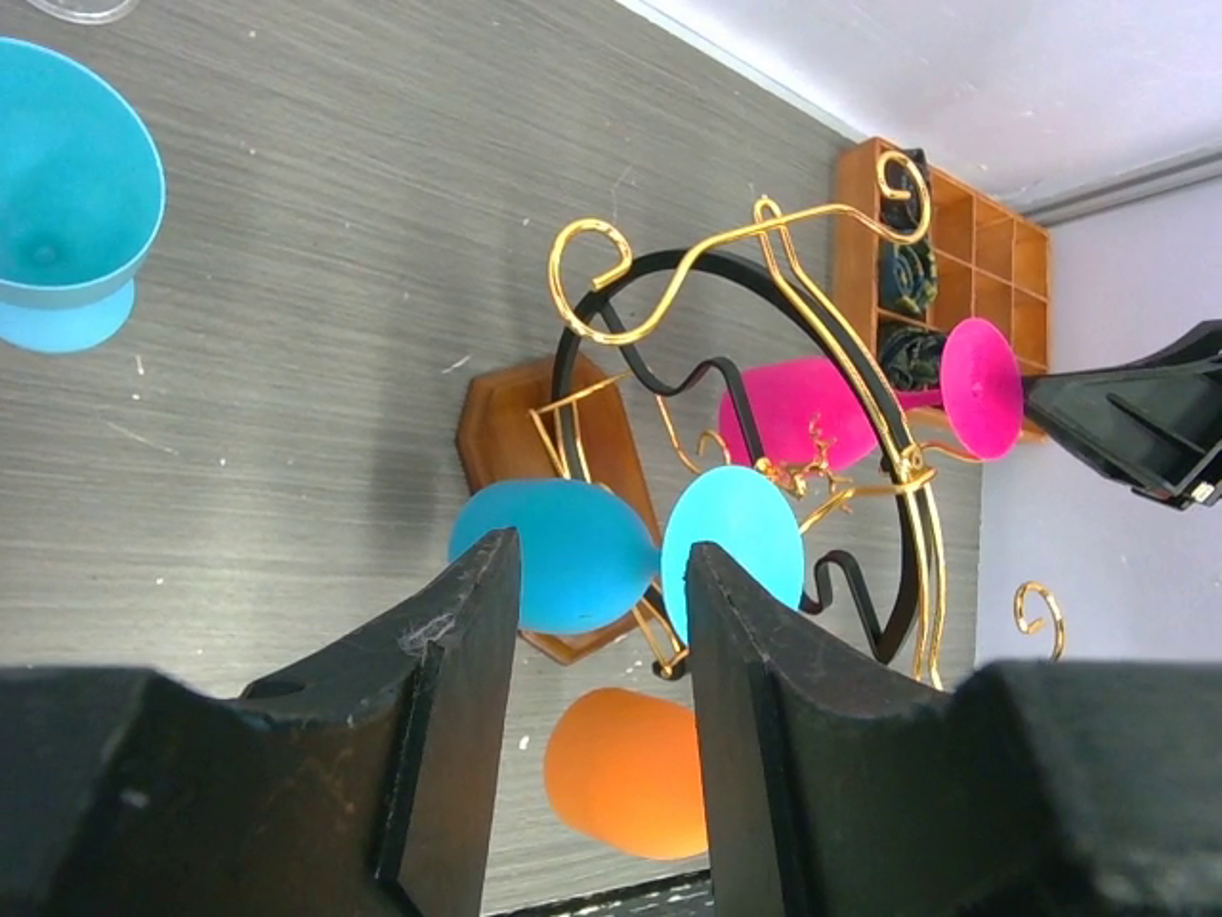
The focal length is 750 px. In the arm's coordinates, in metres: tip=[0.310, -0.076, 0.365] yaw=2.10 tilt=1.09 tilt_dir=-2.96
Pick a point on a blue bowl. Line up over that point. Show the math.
Blue bowl: at (83, 176)
Where the gripper would land: (270, 535)
Gap right in the picture: about -0.102 m
Gap up in the picture: about 0.153 m
Picture right, in the arm's axes = (cos(yaw), sin(yaw)) = (cos(2.10), sin(2.10)) = (-0.505, 0.863)
Picture up, in the arm's axes = (-sin(yaw), cos(yaw)) = (-0.863, -0.505)
Move = gap right * picture right + gap up * picture up = -0.102 * (-0.505, 0.863) + 0.153 * (-0.863, -0.505) = (-0.081, -0.165) m
Target = tip + move = (0.310, -0.076) + (-0.081, -0.165) = (0.229, -0.241) m
Distance to move = sqrt((-0.081)^2 + (-0.165)^2) = 0.184 m
Lined up to begin with (within 0.02 m)? 0.184 >= 0.02, so no
